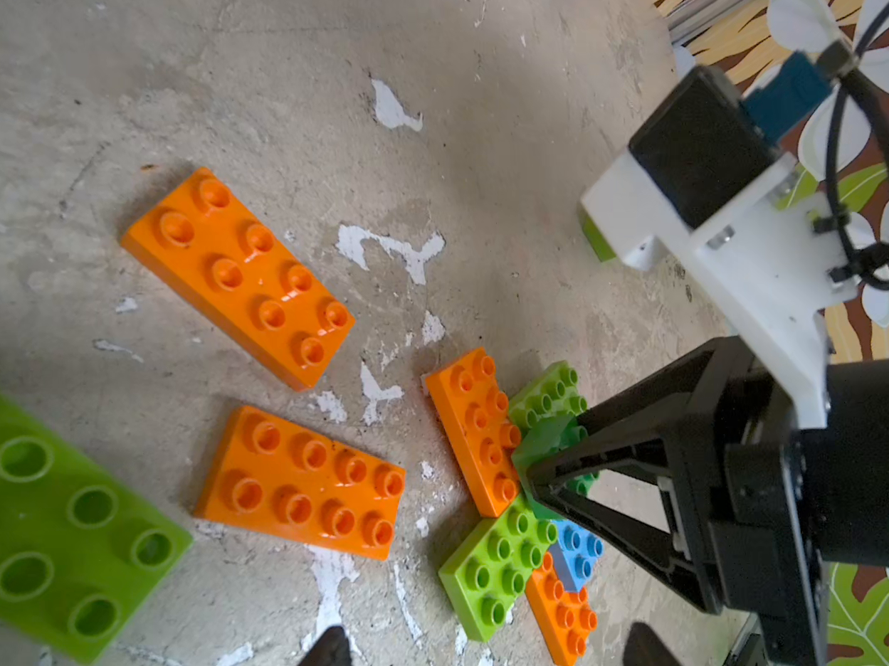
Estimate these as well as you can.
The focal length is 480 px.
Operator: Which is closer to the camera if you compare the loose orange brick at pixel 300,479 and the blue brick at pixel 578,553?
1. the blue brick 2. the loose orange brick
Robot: 2
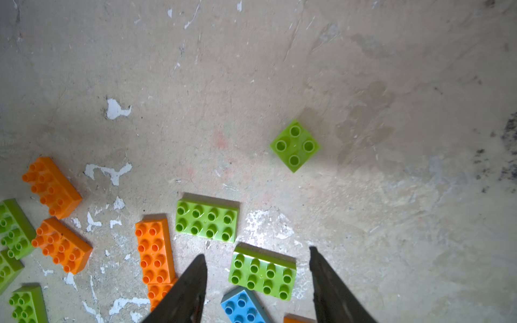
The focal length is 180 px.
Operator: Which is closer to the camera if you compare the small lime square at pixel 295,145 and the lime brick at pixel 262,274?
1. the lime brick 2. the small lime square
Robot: 2
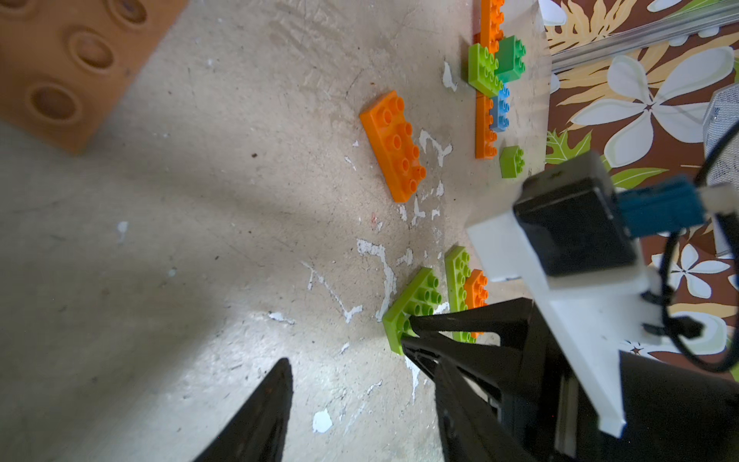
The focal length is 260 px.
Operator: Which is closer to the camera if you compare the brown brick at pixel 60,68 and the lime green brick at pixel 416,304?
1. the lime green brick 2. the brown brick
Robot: 2
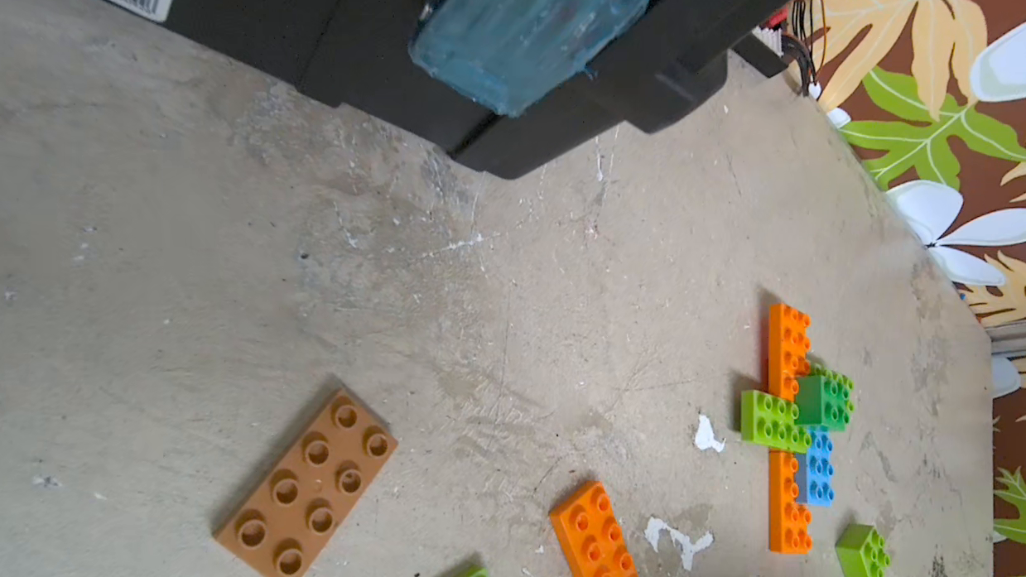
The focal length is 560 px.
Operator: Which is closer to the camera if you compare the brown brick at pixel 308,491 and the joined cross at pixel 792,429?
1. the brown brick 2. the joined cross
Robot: 1
